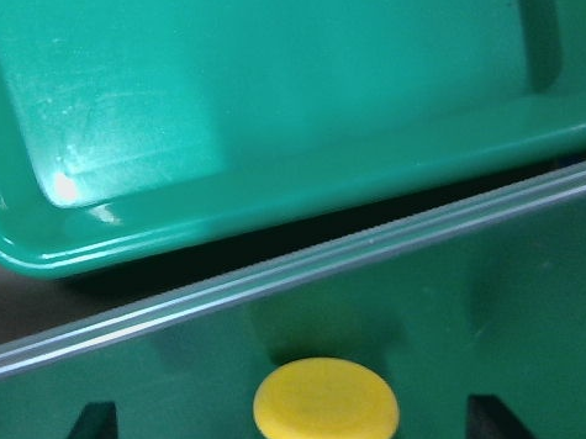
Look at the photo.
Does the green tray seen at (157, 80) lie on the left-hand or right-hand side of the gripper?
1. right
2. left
2
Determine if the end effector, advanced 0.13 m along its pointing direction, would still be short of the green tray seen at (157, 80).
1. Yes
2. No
2
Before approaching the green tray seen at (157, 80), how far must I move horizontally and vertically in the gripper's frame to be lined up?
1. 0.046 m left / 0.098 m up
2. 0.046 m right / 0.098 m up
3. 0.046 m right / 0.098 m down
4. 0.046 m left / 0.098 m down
1
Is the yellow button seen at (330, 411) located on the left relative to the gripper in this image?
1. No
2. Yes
1
